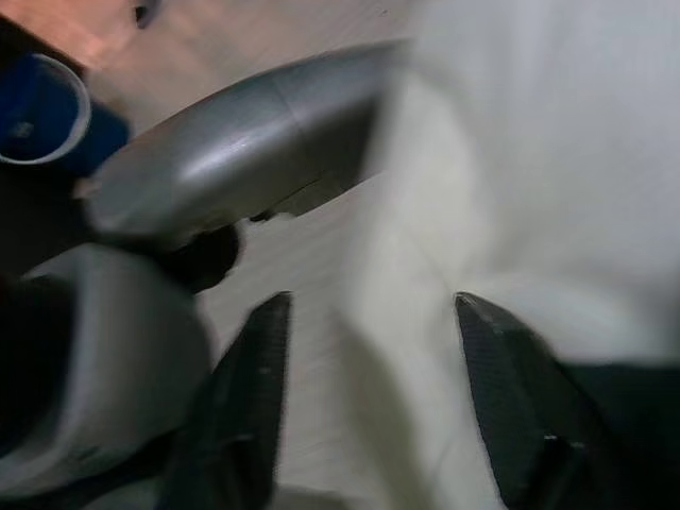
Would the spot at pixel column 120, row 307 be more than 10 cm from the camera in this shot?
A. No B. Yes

B

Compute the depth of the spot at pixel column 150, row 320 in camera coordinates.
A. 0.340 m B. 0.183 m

B

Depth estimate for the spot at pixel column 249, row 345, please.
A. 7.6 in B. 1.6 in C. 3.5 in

C

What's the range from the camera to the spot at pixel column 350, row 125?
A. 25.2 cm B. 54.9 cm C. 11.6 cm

C

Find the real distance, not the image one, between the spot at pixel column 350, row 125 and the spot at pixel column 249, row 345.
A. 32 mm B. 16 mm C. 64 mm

C

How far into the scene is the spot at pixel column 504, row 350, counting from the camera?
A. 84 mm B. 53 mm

A

